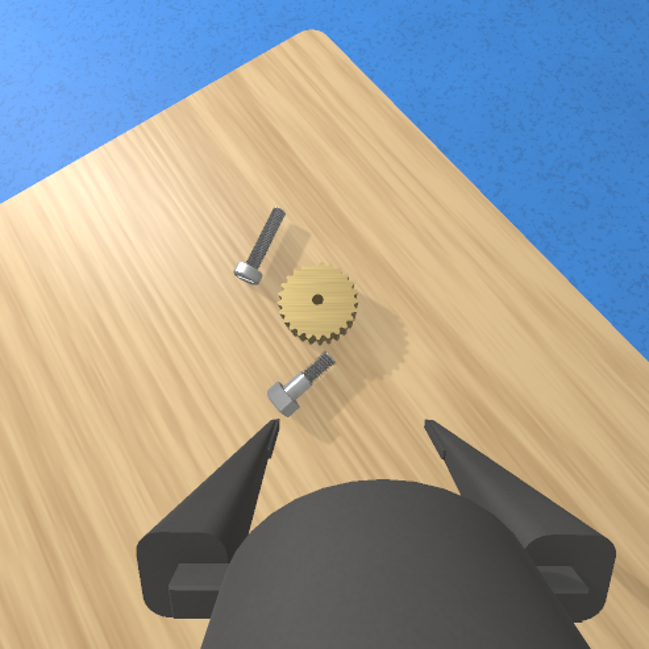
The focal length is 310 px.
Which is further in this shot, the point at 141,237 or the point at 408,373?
the point at 141,237

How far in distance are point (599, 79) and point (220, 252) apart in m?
0.340

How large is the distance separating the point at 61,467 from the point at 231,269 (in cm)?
16.8

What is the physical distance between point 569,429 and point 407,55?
0.318m

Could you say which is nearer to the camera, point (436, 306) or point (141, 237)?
point (436, 306)

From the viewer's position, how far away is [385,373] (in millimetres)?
208

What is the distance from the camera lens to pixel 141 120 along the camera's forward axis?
10.40 inches

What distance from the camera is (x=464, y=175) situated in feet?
0.786

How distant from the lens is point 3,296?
0.231m

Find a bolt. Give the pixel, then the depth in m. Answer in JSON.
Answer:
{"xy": [298, 386], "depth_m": 0.194}

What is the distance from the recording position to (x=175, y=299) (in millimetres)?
226

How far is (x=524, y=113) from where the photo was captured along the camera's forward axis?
251 mm

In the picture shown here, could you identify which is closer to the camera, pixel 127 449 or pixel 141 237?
pixel 127 449

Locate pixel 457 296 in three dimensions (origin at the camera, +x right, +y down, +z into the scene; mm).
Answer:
(93, -19, 218)

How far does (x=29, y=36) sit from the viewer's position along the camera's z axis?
291mm

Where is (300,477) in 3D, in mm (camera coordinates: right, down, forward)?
(-14, 95, 196)

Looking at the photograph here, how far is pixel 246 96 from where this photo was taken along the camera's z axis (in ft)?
0.869

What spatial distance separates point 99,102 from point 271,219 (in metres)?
0.203

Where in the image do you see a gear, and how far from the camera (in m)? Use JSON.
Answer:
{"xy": [323, 315], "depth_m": 0.196}
